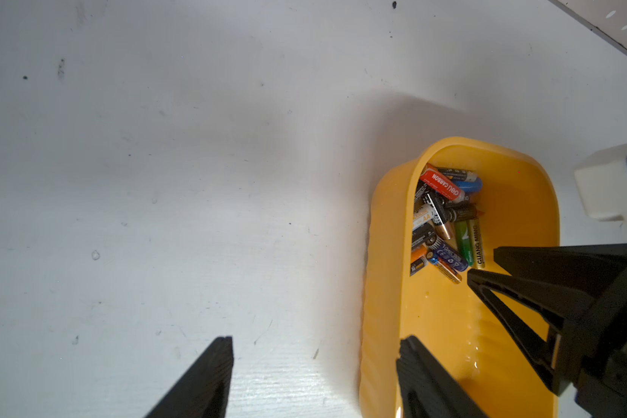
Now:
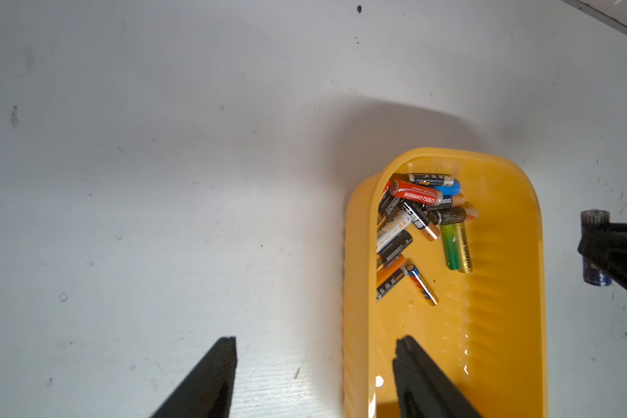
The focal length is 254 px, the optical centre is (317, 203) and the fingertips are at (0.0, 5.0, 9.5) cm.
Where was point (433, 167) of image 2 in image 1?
[457, 162]
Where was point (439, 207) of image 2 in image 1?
[456, 204]
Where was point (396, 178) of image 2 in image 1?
[427, 166]
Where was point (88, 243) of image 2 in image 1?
[123, 204]
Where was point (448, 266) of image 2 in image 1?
[462, 261]
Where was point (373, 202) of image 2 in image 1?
[413, 182]
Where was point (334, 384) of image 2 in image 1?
[350, 367]
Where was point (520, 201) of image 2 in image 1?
[539, 199]
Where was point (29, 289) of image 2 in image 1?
[61, 244]
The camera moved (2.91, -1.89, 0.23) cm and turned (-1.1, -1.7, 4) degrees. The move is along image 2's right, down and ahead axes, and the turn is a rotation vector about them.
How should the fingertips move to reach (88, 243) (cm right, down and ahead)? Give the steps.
In image 1: (123, 204)
Lens distortion: small
Corrected for the turn = (123, 204) rotated by (1.1, 1.7, -4) degrees = (135, 212)
Disparity in x = 135 − 88 = 47 px
Pixels from centre = 135 − 317 = -182 px
Depth = (focal length × move right − pixels from centre × move ahead) / disparity = (254 × 2.91 − (-182) × 0.23) / 47 = (739.14 − (-41.86)) / 47 = 781 / 47 = 16.6 cm
Right of the camera = (x − centre x) × depth / focal length = (88 − 317) × 16.6 / 254 = -15.0 cm
Down from the camera = (y − centre y) × depth / focal length = (243 − 203) × 16.6 / 254 = 2.6 cm
From the fingertips = (right, down, depth) − fingertips = (-15.0, 2.6, 16.6) − (0.0, 5.0, 9.5) = (-15.0, -2.4, 7.1) cm
If I closed now, would that point be between the fingertips? no
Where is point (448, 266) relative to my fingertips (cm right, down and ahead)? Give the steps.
In image 1: (462, 261)
Lens distortion: small
Corrected for the turn = (462, 261) rotated by (1.1, 1.7, -4) degrees = (475, 246)
Disparity in x = 475 − 448 = 27 px
Pixels from centre = 475 − 317 = 158 px
Depth = (focal length × move right − pixels from centre × move ahead) / disparity = (254 × 2.91 − 158 × 0.23) / 27 = (739.14 − 36.34) / 27 = 702.8 / 27 = 26.0 cm
Right of the camera ≈ 13.5 cm
Down from the camera ≈ 6.1 cm
From the fingertips = (right, down, depth) − fingertips = (13.5, 6.1, 26.0) − (0.0, 5.0, 9.5) = (13.5, 1.1, 16.5) cm
If I closed now, would that point be between the fingertips? no
